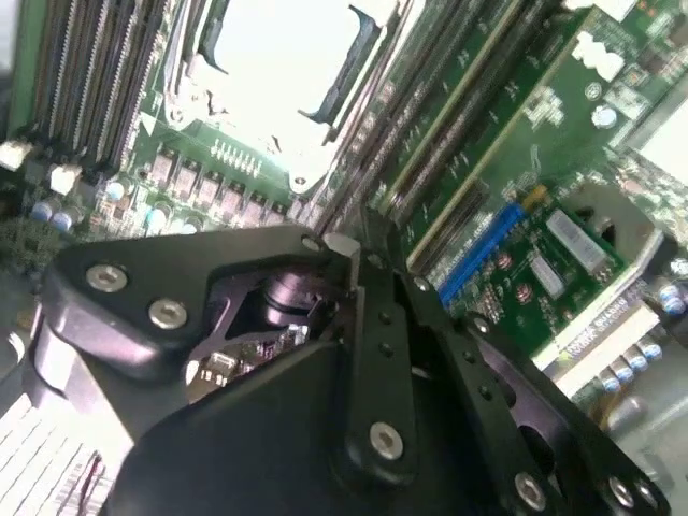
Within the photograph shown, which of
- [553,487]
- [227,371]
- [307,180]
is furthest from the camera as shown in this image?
[227,371]

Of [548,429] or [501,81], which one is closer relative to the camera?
[548,429]

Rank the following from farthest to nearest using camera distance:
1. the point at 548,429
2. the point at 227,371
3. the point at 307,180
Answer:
the point at 227,371 → the point at 307,180 → the point at 548,429

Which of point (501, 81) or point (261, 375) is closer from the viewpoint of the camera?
point (261, 375)

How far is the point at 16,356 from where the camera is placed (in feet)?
0.591

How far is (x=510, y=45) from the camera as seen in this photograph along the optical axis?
0.499ft

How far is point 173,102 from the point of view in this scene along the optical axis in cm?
16.8

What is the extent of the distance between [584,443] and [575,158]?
0.124 metres

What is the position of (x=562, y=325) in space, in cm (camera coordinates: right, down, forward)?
(6.9, 2.2, 13.3)

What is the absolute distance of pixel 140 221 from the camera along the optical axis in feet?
0.647

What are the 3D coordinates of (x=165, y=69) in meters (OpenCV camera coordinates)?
(-0.068, -0.071, 0.163)

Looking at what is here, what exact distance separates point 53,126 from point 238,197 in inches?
3.13

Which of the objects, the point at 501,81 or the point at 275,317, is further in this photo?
the point at 501,81

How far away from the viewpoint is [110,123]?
0.568 ft

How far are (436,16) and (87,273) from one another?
141mm

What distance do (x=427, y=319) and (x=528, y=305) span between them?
5.6cm

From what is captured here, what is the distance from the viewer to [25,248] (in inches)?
8.19

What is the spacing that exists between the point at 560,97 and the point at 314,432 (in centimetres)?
15.8

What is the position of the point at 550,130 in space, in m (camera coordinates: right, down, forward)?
(0.084, -0.050, 0.170)

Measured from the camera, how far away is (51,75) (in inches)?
6.46

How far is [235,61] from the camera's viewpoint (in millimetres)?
155

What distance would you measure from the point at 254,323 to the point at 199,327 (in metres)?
0.036

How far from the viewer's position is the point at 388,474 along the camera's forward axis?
6.0 centimetres
